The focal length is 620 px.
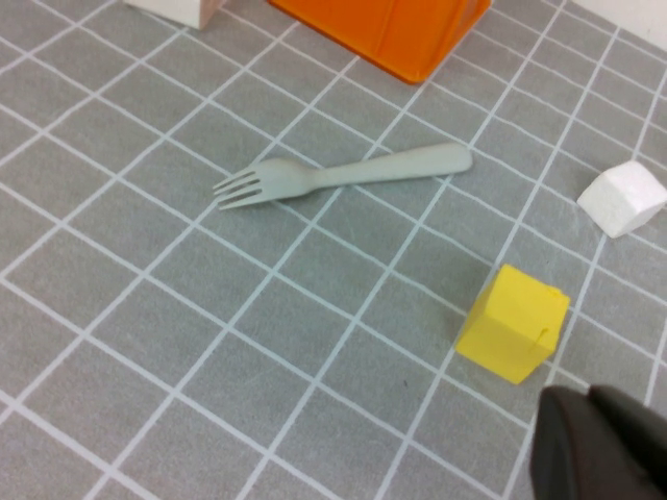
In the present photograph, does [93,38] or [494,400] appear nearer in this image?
[494,400]

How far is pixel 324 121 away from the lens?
38.0cm

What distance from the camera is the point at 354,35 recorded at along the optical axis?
0.41 metres

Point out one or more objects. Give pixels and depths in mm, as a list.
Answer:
- yellow cube [514, 323]: 284 mm

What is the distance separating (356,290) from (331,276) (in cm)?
1.4

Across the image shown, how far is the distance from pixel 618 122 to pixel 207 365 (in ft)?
1.09

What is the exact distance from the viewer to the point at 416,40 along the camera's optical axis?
0.39 metres

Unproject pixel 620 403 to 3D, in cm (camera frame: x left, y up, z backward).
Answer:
(-4.9, -2.4, -10.4)

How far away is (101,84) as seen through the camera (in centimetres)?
35.9

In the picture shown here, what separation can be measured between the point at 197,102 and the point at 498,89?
0.674ft

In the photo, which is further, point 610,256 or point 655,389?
point 610,256

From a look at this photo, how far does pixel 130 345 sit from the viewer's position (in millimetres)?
279

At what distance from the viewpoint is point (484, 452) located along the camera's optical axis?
28.5 centimetres

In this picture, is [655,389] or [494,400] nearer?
[494,400]

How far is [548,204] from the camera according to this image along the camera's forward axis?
381mm

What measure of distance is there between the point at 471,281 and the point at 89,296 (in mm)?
192

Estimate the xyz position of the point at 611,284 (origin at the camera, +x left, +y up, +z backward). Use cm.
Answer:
(-16.2, -1.6, -35.7)

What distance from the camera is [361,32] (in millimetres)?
404
